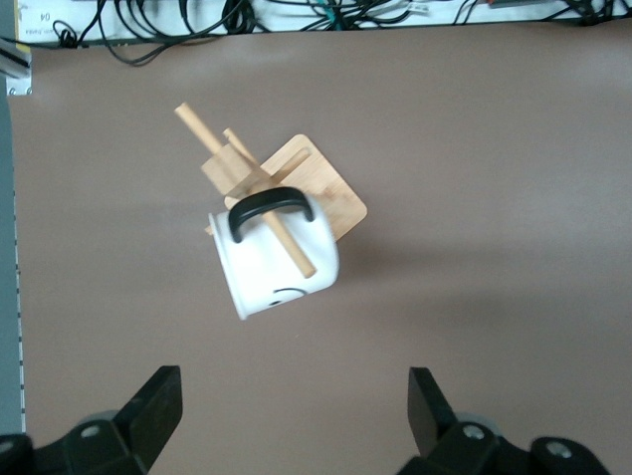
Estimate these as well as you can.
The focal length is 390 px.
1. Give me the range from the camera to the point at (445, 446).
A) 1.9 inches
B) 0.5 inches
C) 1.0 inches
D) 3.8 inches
D) 3.8 inches
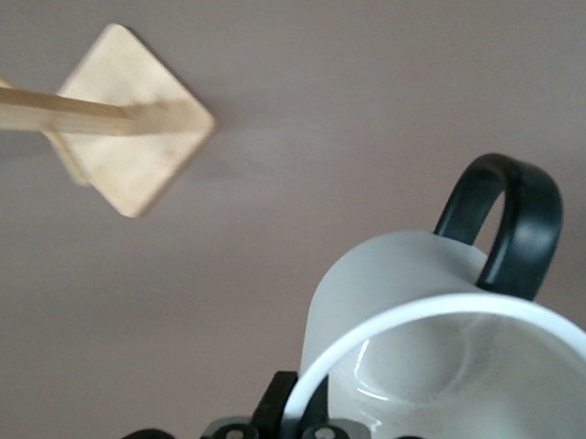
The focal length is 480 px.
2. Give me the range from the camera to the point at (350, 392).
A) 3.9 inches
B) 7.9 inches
B) 7.9 inches
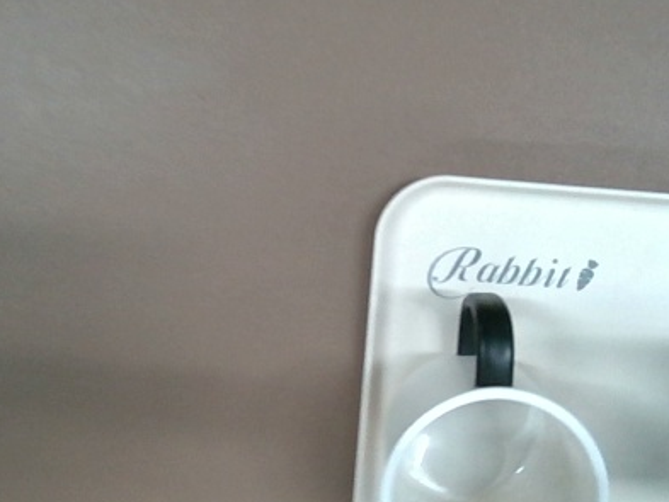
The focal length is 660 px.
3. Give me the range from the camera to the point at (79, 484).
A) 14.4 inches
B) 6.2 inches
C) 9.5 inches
A) 14.4 inches
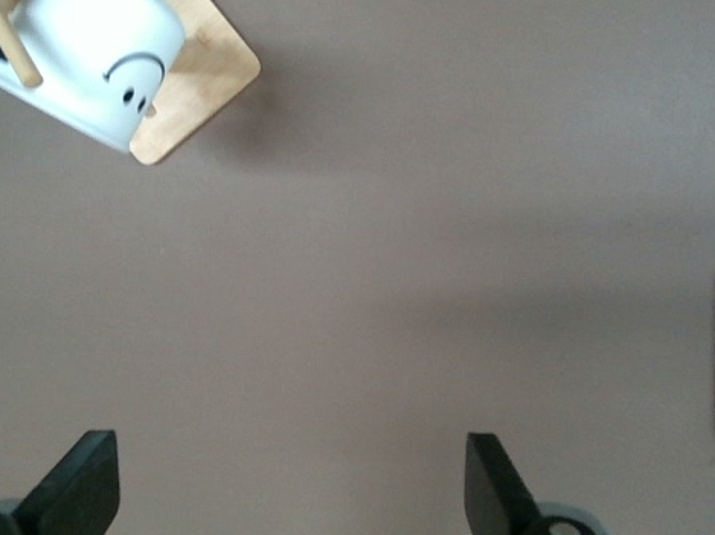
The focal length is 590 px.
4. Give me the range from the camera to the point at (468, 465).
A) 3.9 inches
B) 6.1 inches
B) 6.1 inches
